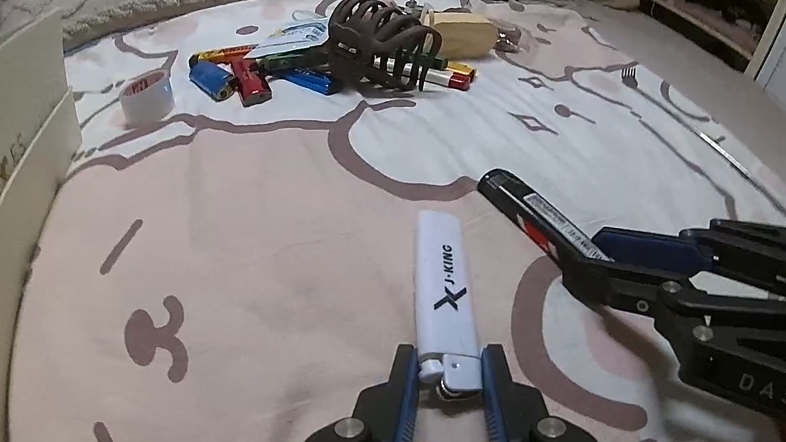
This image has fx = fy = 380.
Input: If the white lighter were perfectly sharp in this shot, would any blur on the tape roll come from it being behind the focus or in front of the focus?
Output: behind the focus
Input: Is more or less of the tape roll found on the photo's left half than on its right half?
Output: more
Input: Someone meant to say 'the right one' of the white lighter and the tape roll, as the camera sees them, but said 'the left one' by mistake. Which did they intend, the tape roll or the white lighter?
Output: the white lighter
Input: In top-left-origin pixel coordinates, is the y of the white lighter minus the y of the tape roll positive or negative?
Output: positive
